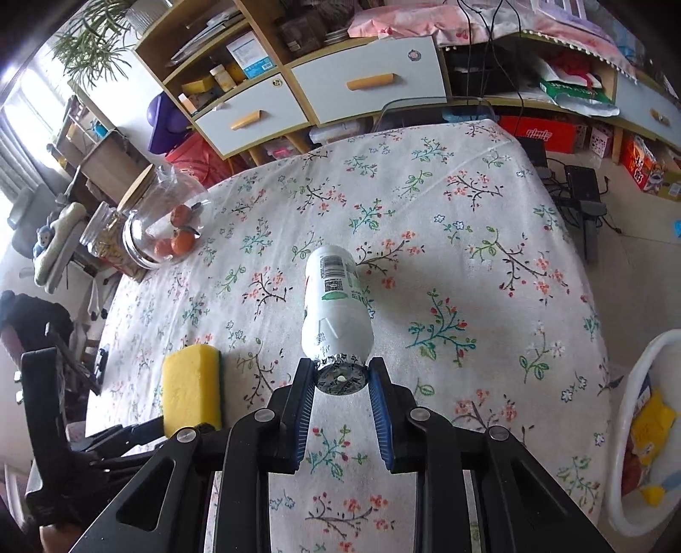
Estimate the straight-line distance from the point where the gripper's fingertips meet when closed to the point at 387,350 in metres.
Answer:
0.06

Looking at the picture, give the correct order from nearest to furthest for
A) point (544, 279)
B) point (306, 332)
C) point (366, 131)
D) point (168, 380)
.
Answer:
point (306, 332) < point (544, 279) < point (168, 380) < point (366, 131)

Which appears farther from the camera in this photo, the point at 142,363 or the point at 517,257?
the point at 142,363

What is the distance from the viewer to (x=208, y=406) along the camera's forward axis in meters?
0.18

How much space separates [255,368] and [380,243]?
0.492 feet

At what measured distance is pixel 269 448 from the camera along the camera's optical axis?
67 millimetres

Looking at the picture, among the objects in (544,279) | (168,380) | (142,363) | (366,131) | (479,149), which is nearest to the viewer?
(544,279)

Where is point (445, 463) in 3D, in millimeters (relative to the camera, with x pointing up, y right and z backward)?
(-42, 27, -54)

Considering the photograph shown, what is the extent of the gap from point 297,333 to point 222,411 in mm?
101

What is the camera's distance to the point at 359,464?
0.483 ft

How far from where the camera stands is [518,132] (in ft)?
1.79

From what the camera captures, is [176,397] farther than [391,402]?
Yes

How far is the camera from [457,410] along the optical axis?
14.2cm

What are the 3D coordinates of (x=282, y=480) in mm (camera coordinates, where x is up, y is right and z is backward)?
(-134, -44, -158)

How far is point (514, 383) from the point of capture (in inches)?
5.27

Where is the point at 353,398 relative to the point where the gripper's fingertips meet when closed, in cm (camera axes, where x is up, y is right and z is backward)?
(-3.1, 0.6, -4.1)

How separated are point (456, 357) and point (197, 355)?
0.672ft

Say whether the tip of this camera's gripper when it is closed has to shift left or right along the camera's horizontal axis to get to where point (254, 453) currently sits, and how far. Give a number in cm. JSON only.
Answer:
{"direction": "left", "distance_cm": 2.5}

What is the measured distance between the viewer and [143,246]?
0.859ft

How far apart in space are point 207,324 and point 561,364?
0.32 meters

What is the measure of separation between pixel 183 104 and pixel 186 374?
34.68 inches

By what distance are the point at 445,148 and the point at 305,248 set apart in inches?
7.55

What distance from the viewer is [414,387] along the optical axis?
0.16 metres

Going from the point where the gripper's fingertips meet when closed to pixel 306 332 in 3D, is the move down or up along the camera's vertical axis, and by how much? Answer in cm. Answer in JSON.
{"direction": "up", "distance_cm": 2.1}

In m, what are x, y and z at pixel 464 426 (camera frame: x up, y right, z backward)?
(-0.078, 0.075, -0.136)

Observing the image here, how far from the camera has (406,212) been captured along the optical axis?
222 mm

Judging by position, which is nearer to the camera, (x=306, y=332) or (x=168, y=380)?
(x=306, y=332)
